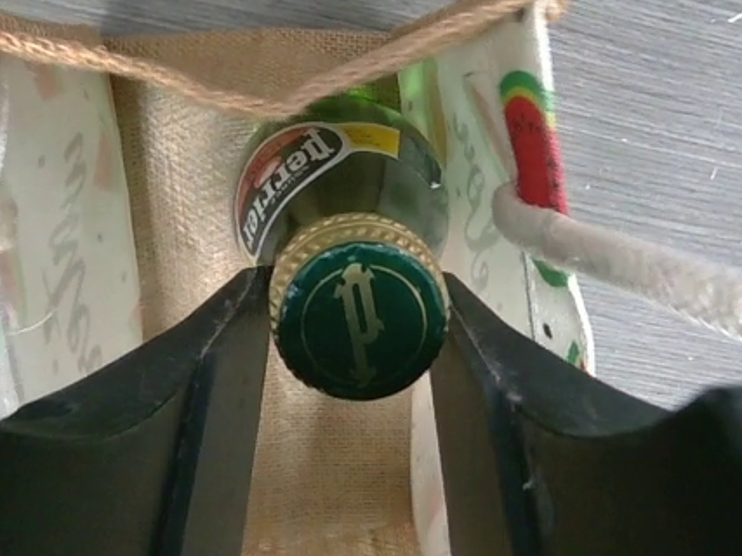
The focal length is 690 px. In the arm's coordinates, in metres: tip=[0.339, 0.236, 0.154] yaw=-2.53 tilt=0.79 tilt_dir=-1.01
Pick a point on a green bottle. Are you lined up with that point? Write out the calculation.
Green bottle: at (355, 304)
Going straight down, the gripper lands at: (345, 285)
Offset right in the picture ≈ 0.000 m
Offset up in the picture ≈ 0.006 m (measured in the arm's xy plane; from this camera angle, the point appears below the landing spot)
Picture right, in the arm's axes = (cos(yaw), sin(yaw)) = (cos(-2.53), sin(-2.53)) = (-0.819, -0.574)
Picture up, in the arm's axes = (-sin(yaw), cos(yaw)) = (0.574, -0.819)
Move = offset right × picture right + offset up × picture up = 0.000 × (-0.819, -0.574) + 0.006 × (0.574, -0.819) = (0.003, -0.005) m
Target = tip + move = (0.339, 0.236) + (0.003, -0.005) = (0.342, 0.231) m
Length of the move = √(0.003² + (-0.005)²) = 0.006 m
Lined up (within 0.02 m)? 0.006 < 0.02, so yes
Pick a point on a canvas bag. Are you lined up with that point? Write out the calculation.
Canvas bag: at (348, 504)
Going straight down, the gripper lands at: (345, 285)
Offset right in the picture ≈ 0.006 m
Offset up in the picture ≈ -0.126 m
Picture right, in the arm's axes = (cos(yaw), sin(yaw)) = (cos(-2.53), sin(-2.53)) = (-0.819, -0.574)
Picture up, in the arm's axes = (-sin(yaw), cos(yaw)) = (0.574, -0.819)
Move = offset right × picture right + offset up × picture up = 0.006 × (-0.819, -0.574) + (-0.126) × (0.574, -0.819) = (-0.077, 0.100) m
Target = tip + move = (0.339, 0.236) + (-0.077, 0.100) = (0.262, 0.336) m
Length of the move = √((-0.077)² + 0.100²) = 0.126 m
Lined up (within 0.02 m)? 0.126 ≥ 0.02, so no
